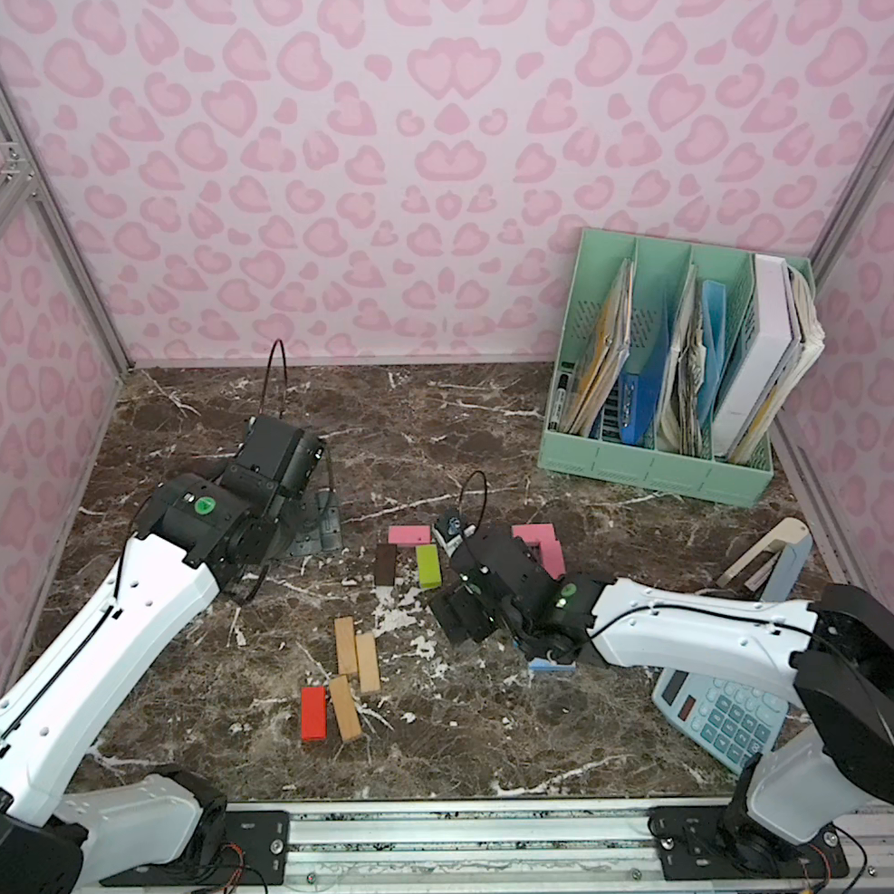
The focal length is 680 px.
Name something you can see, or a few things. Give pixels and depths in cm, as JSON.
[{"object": "green desktop file organizer", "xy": [674, 365], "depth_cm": 93.2}, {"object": "wooden block upright", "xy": [344, 629], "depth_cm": 90.6}, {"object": "blue mesh folder", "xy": [639, 397], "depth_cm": 117.2}, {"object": "white binder folder", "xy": [778, 353], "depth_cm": 90.6}, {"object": "wooden block", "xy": [348, 717], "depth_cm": 83.2}, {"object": "red block", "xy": [313, 702], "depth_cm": 85.3}]
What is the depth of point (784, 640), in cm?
48.0
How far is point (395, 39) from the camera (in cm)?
86.9
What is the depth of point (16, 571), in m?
0.976
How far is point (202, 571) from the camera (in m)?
0.482
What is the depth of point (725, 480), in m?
0.983
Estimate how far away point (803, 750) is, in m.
0.559
